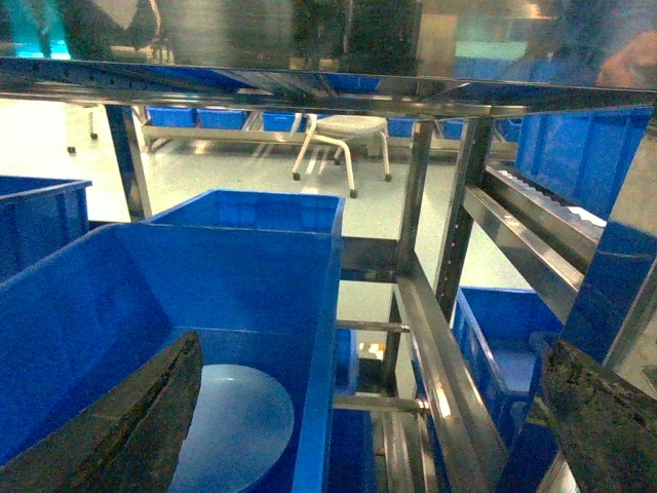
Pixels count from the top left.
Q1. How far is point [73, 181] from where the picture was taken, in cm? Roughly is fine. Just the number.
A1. 103

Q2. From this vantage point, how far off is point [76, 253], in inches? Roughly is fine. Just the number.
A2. 19

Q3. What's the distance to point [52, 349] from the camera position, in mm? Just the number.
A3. 460

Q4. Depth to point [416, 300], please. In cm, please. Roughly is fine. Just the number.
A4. 81

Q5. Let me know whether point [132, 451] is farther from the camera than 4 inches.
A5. nope

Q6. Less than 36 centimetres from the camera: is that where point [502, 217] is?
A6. nope

